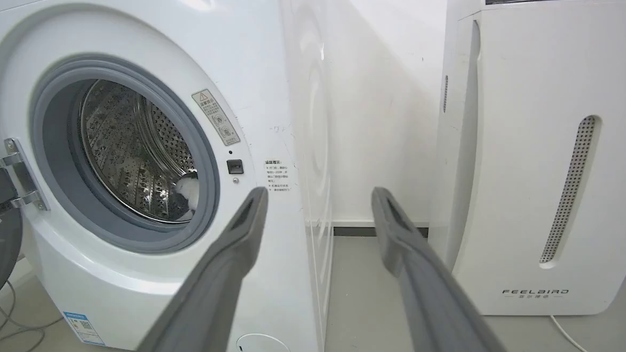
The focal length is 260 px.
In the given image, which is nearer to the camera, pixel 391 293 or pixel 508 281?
pixel 508 281

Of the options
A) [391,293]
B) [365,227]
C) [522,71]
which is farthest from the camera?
[365,227]

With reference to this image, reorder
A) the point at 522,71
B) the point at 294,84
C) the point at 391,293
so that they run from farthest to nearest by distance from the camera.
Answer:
the point at 391,293 > the point at 522,71 > the point at 294,84

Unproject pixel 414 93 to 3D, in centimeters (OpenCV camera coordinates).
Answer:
(29.8, -24.2, 77.7)

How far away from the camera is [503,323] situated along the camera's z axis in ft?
2.03

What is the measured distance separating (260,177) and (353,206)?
0.64m

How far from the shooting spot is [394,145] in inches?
33.36

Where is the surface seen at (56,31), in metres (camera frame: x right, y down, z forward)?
(-0.355, -0.200, 0.349)

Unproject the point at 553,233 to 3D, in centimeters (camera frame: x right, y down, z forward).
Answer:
(48.4, 11.6, 51.0)

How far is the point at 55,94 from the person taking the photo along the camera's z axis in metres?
0.39

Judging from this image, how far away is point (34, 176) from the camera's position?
17.97 inches

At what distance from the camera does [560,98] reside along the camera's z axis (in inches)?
16.03

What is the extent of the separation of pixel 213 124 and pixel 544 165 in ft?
1.82

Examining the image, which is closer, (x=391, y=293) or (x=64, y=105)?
(x=64, y=105)

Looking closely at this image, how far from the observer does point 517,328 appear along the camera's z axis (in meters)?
0.60

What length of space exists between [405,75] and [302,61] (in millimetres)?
473

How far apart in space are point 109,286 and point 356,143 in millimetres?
732

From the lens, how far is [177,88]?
0.36m

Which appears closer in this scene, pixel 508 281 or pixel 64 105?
pixel 64 105

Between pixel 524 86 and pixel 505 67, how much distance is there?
0.04m

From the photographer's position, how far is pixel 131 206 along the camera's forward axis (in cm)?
57.4

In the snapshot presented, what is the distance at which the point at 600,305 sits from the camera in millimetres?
572

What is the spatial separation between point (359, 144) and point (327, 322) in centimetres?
53.4
